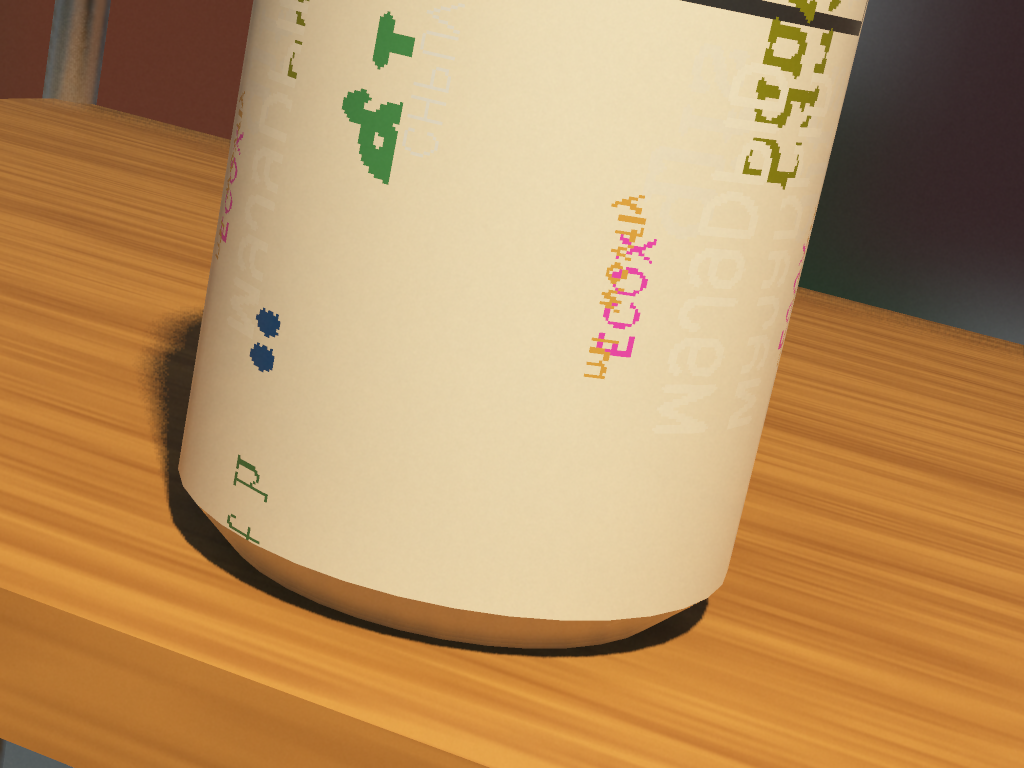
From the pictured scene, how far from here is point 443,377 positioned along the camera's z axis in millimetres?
165

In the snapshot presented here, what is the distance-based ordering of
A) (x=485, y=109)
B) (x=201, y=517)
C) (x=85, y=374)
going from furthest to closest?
(x=85, y=374)
(x=201, y=517)
(x=485, y=109)

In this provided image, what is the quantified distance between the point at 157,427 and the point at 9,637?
62mm

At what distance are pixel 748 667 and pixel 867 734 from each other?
0.016 m

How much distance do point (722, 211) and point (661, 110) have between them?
0.013 metres

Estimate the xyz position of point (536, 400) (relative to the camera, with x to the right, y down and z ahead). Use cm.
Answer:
(0.2, 0.2, 16.5)

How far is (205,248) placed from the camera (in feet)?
1.136

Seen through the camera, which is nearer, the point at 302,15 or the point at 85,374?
the point at 302,15

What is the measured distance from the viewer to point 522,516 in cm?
16.8

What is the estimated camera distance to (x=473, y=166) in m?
0.160

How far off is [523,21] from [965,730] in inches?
3.48

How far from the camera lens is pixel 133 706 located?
0.540ft

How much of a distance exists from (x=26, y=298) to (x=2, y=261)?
25mm

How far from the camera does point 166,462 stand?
214 millimetres

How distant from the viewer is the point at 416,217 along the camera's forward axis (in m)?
0.162

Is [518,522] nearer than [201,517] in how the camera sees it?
Yes

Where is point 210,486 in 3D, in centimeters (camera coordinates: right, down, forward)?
(-3.2, 1.1, 18.2)

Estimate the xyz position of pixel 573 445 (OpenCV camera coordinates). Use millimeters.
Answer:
(6, 6, 167)

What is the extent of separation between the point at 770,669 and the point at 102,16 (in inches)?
15.26

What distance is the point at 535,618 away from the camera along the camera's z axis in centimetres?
17.2

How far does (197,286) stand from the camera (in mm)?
312

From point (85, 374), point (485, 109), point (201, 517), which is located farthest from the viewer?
point (85, 374)
